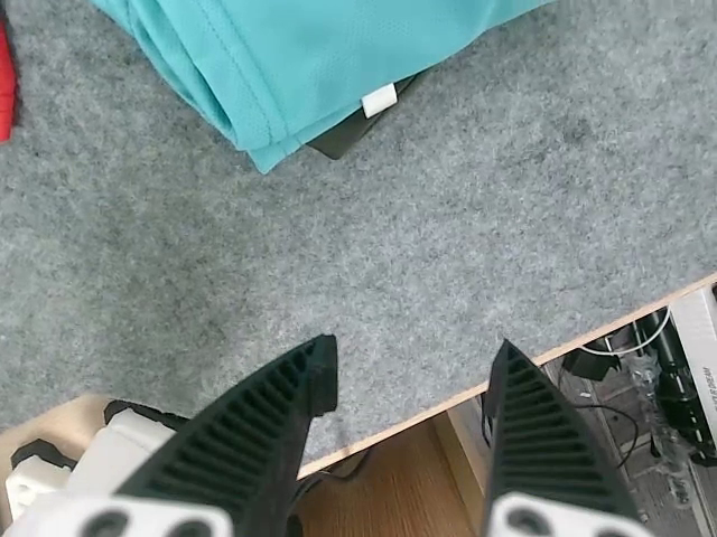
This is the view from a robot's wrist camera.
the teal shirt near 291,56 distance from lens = 7 inches
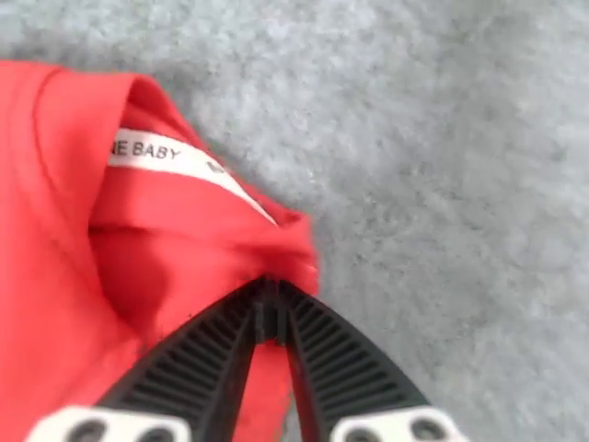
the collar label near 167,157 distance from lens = 4 inches
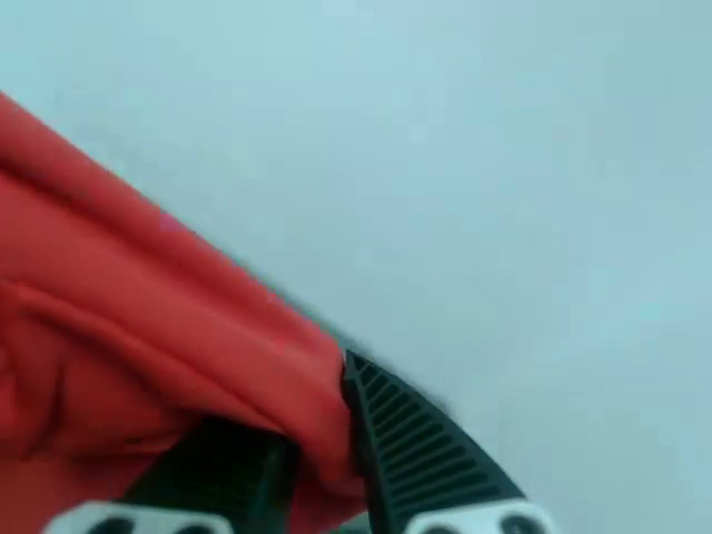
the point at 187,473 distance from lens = 3 inches
